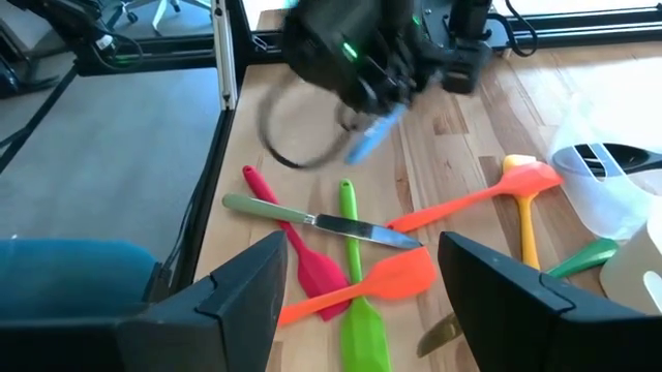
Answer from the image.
Operator: Check whether point (x=149, y=327) lies at a greater depth than point (x=372, y=173).
(A) No
(B) Yes
Robot: A
Operator: How far is the knife located at (x=331, y=221) from me, looking through this camera?
(A) 28.8 in
(B) 13.8 in
(C) 6.6 in
(D) 3.2 in
Robot: B
Operator: For this image, determine the depth of point (x=413, y=124).
(A) 4.1 in
(B) 8.5 in
(C) 17.5 in
Robot: C
